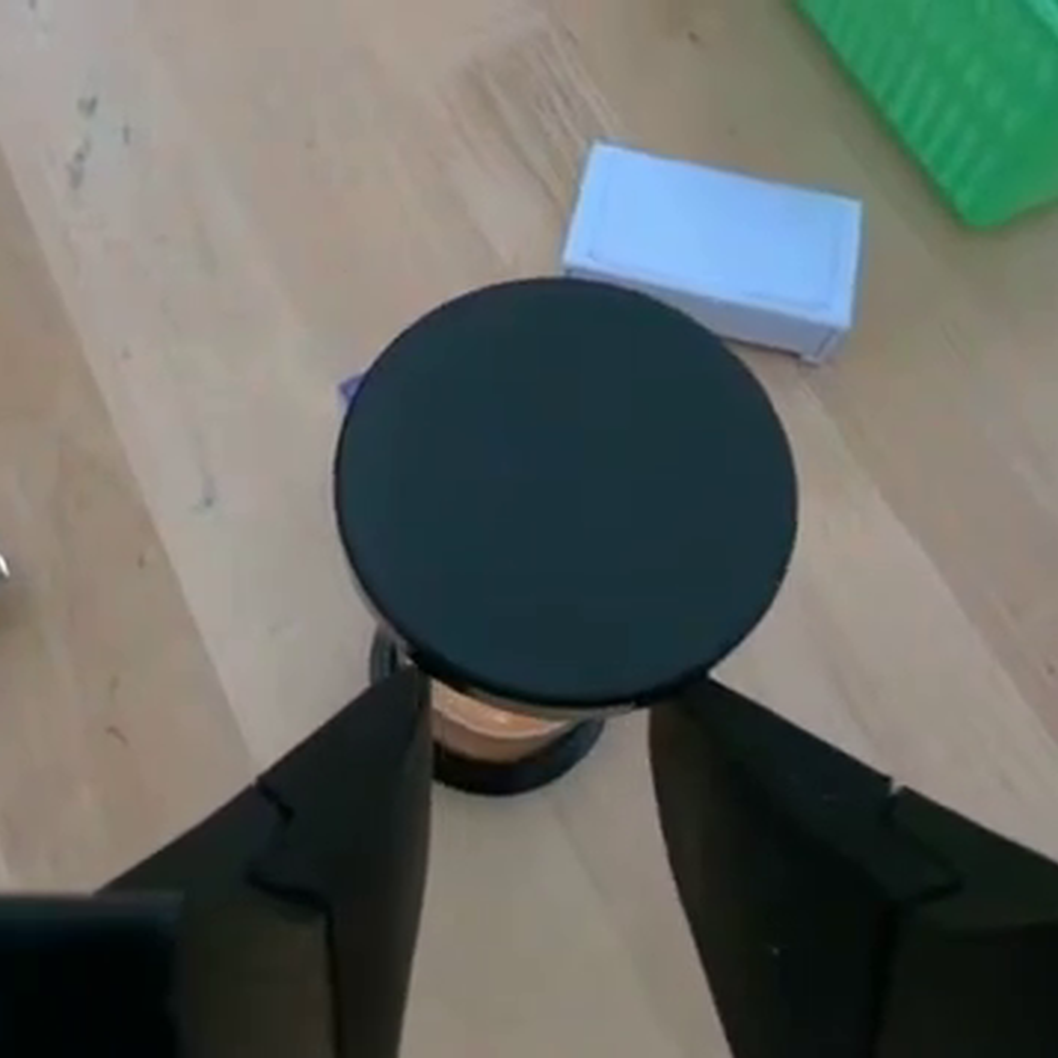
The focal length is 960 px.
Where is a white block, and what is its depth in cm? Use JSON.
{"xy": [733, 247], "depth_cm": 20.5}
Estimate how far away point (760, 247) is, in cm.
20.5
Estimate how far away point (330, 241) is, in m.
0.223
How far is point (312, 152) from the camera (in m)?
0.233
